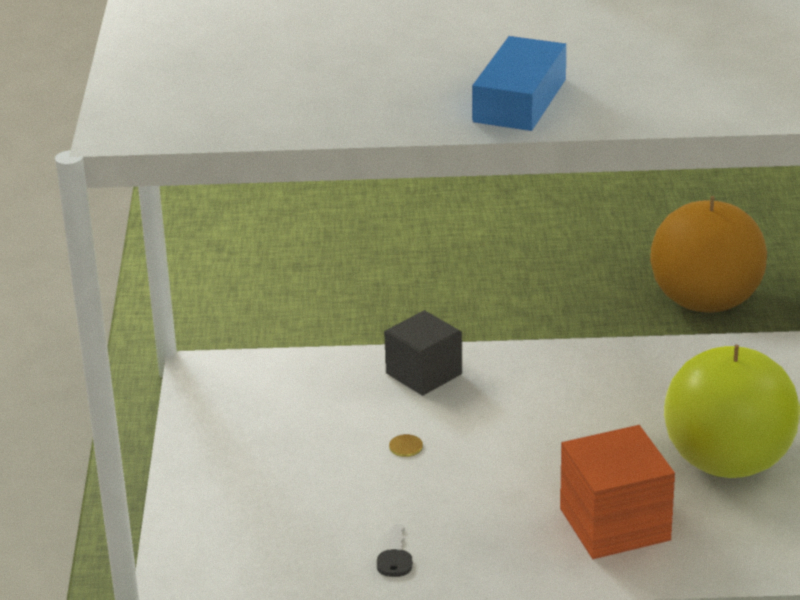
Prompt: The surface at (x=128, y=573) nearer to the lens than the cube near (x=423, y=352)? (Y/N)
Response: Y

Prompt: Depth to the coin near (x=405, y=445), please. (Unit: mm) Just the number.
Response: 1183

Prompt: Can you tell me which is farther away, the surface at (x=119, y=383) or the key near (x=395, y=555)?
Response: surface at (x=119, y=383)

Prompt: distance from camera to the block near (x=616, y=491)? (Unit: mm) Just the number.
Response: 1075

Prompt: Camera distance of the surface at (x=556, y=464)? (Unit: mm) Just the number.
Response: 1167

Prompt: Compute the depth of the surface at (x=719, y=463) in camera coordinates. (Unit: mm) Just the number.
Response: 1123

Prompt: How far is the surface at (x=452, y=459) from where the picture was taken? (Unit: mm) Just the number.
Response: 1174

